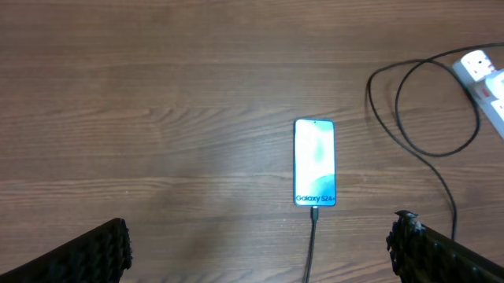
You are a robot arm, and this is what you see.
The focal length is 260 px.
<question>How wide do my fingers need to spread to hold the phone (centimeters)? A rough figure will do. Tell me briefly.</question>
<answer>Somewhere near 8 centimetres.</answer>
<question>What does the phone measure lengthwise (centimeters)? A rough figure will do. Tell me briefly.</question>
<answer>Estimated 15 centimetres.</answer>
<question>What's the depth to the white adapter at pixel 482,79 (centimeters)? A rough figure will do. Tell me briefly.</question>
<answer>Roughly 50 centimetres from the viewpoint.</answer>
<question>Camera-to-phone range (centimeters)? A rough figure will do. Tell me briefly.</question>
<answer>Around 47 centimetres.</answer>
